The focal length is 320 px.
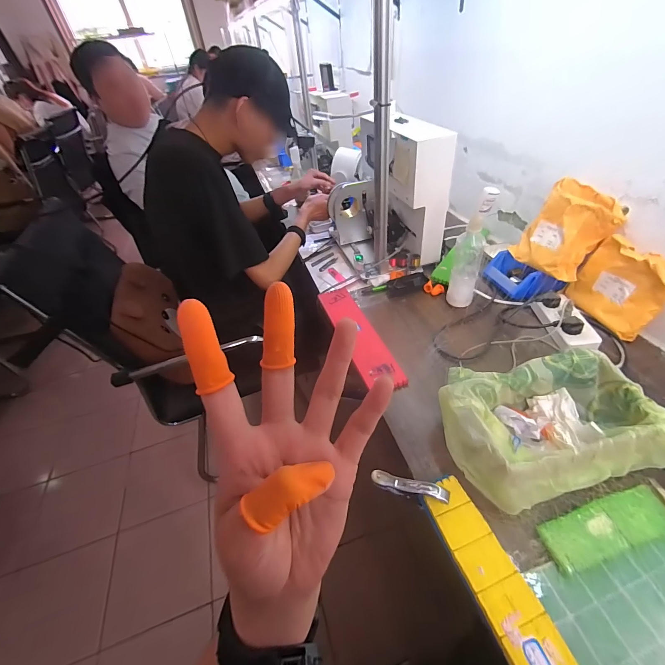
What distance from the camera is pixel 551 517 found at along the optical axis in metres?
0.442

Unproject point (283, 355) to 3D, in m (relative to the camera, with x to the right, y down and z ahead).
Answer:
(-0.030, 0.014, 0.204)

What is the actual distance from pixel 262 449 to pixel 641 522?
0.537 metres

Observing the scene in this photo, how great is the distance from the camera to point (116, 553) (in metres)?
1.118

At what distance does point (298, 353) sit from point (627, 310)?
0.824 m

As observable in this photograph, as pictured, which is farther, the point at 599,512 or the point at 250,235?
the point at 250,235

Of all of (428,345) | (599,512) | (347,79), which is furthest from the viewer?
(347,79)

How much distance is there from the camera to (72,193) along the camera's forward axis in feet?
7.178

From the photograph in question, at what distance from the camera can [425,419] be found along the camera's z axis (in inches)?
23.30

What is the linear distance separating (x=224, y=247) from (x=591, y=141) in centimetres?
85.7

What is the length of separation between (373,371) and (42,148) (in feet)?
7.892

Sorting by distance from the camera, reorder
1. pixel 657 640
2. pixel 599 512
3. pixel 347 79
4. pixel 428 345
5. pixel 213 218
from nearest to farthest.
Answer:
pixel 657 640, pixel 599 512, pixel 428 345, pixel 213 218, pixel 347 79

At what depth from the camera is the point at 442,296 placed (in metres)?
0.822

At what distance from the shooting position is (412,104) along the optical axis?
1199mm

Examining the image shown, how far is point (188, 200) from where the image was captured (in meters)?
0.781

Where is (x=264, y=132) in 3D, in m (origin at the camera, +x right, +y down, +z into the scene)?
(-0.170, -0.503, 0.806)

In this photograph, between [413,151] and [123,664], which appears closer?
[413,151]

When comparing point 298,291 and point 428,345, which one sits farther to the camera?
point 298,291

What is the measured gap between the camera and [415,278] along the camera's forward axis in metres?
0.841

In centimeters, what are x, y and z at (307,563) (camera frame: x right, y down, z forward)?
(-1.4, 13.7, 19.6)

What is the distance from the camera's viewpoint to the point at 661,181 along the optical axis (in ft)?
1.835

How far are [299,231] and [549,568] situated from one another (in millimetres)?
860

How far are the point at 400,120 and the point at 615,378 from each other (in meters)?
0.739
